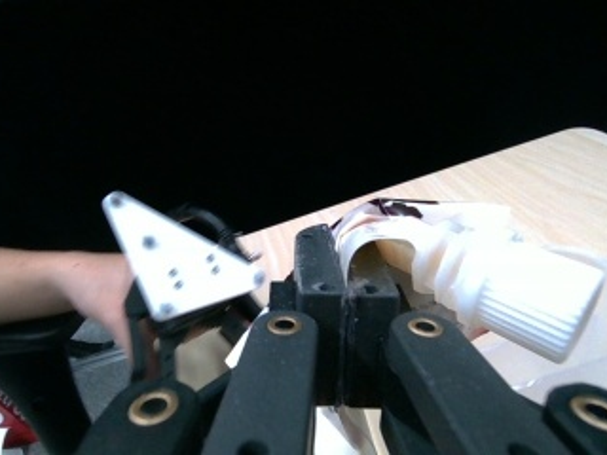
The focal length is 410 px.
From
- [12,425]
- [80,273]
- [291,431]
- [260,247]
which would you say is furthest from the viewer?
[12,425]

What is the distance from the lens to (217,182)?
3.502 ft

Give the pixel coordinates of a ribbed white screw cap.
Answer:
[496,275]

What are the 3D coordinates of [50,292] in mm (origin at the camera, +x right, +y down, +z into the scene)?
(-204, 53, 322)

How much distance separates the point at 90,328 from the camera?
1369 millimetres

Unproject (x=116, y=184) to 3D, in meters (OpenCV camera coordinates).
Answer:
(-0.480, -0.110, 1.038)

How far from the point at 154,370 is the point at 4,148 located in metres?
1.009

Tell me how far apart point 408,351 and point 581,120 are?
1.349 metres

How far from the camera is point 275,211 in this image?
112.1 cm

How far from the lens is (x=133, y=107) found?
94.3 centimetres

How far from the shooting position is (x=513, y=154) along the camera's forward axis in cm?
55.6

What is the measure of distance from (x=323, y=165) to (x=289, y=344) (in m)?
1.031

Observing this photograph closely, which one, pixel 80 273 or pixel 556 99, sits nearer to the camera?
pixel 80 273

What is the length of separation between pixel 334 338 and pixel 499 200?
18.21 inches

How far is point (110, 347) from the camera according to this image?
1.296 meters

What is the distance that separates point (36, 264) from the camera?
32.2 cm

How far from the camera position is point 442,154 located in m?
1.112

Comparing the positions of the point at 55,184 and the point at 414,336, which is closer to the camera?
the point at 414,336
